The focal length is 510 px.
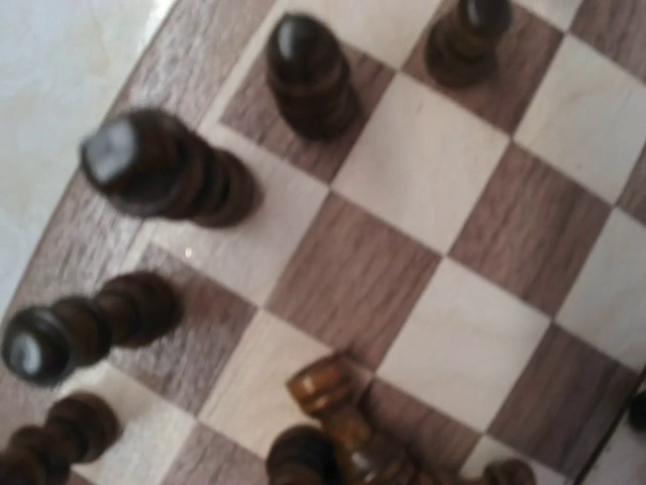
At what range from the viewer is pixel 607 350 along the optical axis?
112 millimetres

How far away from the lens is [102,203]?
11.6 cm

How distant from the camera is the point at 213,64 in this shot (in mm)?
114

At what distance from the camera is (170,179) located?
0.220 feet

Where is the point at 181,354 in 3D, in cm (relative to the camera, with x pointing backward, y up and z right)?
(-11.5, -2.6, -3.2)

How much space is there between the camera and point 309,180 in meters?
0.114

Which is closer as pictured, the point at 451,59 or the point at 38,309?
the point at 38,309

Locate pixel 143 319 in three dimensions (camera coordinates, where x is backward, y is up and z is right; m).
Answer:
(-0.102, -0.016, -0.036)

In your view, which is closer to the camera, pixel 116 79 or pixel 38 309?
pixel 38 309

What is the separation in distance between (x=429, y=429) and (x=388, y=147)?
0.214 ft

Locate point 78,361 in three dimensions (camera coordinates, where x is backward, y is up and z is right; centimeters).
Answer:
(-7.3, -1.8, -3.7)

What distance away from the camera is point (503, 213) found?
0.112m

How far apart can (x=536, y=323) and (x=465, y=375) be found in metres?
0.020

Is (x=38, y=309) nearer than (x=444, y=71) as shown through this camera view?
Yes

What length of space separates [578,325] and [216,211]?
0.086 m

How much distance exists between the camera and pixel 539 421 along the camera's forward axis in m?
0.113

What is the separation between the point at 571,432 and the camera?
0.369 ft

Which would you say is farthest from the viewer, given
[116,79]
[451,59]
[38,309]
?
[116,79]

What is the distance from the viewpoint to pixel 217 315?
115mm

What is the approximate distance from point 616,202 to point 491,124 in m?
0.036

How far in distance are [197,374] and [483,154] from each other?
82 millimetres

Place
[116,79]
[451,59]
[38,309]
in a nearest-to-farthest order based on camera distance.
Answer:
1. [38,309]
2. [451,59]
3. [116,79]

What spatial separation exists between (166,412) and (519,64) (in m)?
0.116
